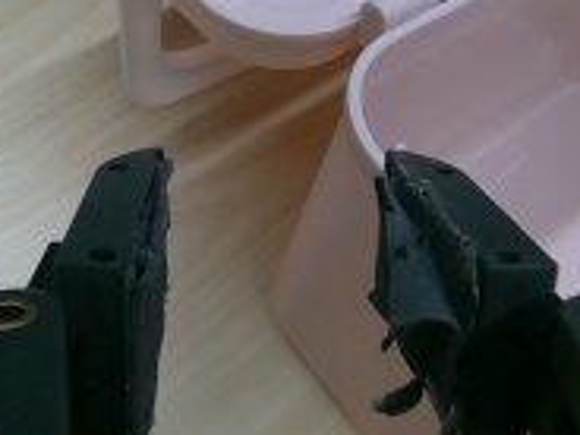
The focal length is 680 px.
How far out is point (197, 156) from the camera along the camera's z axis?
0.280 meters

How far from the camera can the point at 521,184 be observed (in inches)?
12.05

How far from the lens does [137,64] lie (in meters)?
0.243

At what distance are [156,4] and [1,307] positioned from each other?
0.553ft

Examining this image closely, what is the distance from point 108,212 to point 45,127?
205 mm

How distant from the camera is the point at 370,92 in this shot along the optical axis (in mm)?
168

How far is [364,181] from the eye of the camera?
14.8 centimetres

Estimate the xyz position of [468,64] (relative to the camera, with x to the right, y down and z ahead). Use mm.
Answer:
(56, -49, 223)

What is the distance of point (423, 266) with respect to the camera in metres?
0.091

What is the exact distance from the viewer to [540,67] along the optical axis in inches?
11.84

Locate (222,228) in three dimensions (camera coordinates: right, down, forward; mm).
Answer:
(-27, 4, 268)

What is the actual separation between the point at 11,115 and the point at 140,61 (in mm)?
69

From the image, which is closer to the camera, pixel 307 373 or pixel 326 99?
pixel 307 373

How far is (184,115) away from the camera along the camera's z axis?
28.8 centimetres

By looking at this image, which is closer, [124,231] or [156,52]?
[124,231]

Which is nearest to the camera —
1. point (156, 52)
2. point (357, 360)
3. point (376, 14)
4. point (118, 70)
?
point (376, 14)

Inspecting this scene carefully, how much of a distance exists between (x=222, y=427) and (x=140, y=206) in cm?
16.3

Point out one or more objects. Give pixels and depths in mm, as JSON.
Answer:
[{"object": "box", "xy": [468, 288], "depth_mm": 81}]
